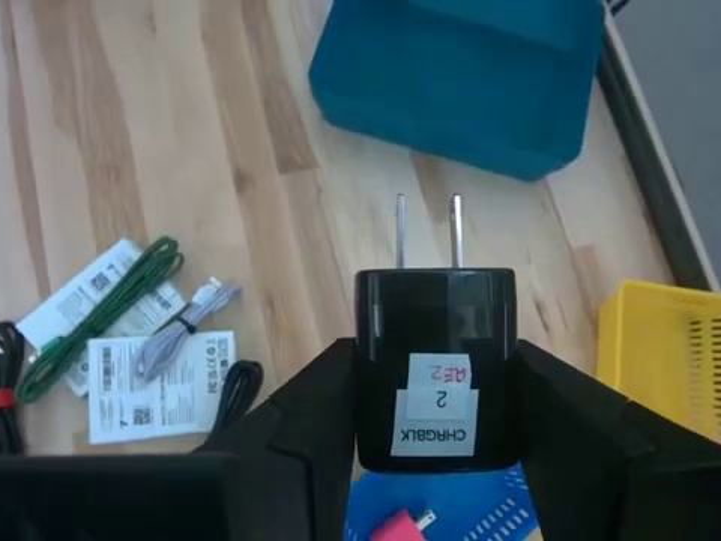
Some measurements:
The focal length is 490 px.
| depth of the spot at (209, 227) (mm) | 465 |
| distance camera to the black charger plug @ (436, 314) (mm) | 95 |
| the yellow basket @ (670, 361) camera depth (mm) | 451 |
